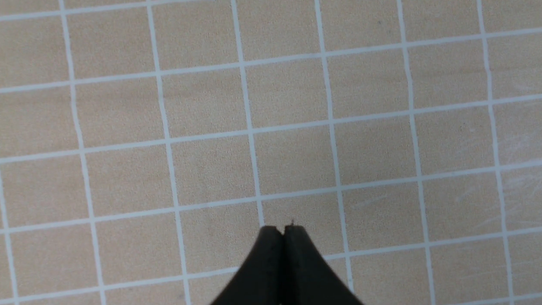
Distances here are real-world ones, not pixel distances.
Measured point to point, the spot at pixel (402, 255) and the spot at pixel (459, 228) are 0.04 m apart.
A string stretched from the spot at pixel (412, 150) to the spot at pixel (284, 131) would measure 0.08 m.
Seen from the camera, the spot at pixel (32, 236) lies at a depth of 0.22 m.
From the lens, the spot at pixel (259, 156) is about 0.23 m away.
